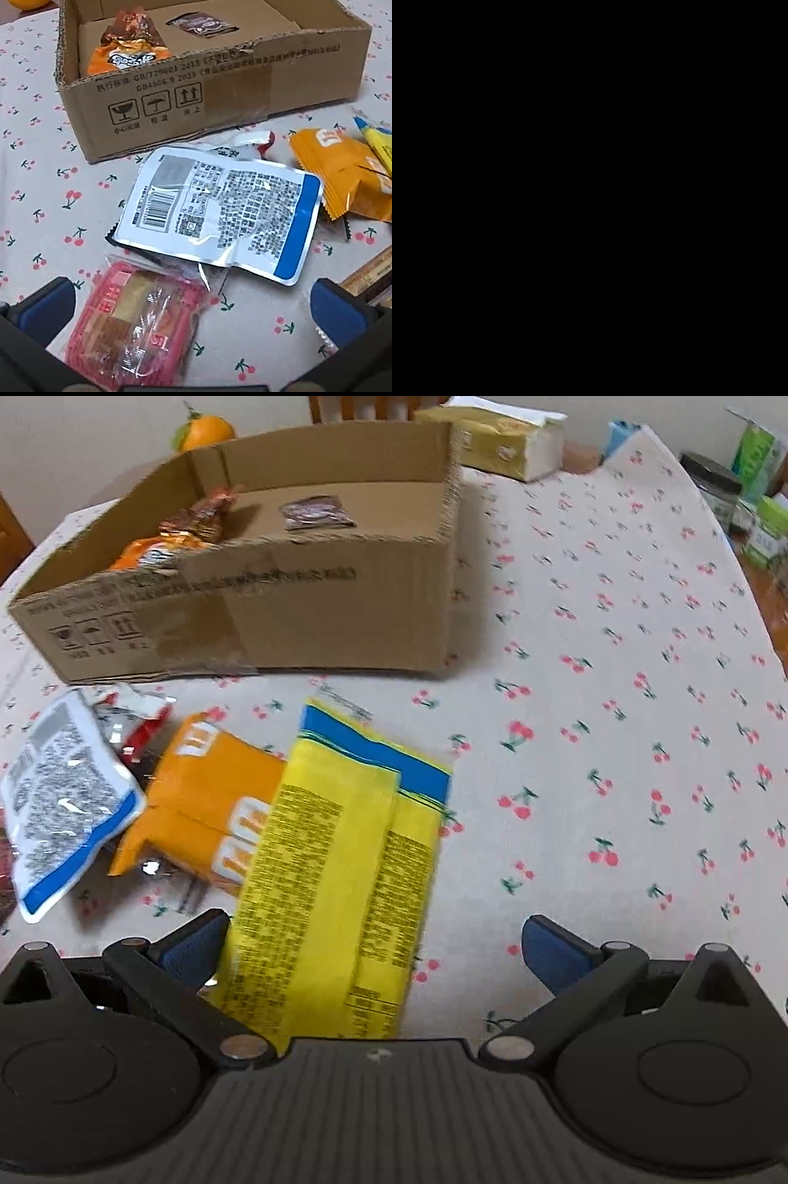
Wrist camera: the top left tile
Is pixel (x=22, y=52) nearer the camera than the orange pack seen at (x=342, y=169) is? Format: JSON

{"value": false}

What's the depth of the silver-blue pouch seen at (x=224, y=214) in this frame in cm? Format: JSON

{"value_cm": 21.3}

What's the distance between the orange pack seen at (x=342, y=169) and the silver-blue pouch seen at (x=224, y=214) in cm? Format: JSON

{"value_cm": 7.7}

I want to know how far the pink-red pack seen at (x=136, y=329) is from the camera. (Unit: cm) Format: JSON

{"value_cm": 18.4}

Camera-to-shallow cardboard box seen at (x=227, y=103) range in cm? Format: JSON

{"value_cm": 28.1}

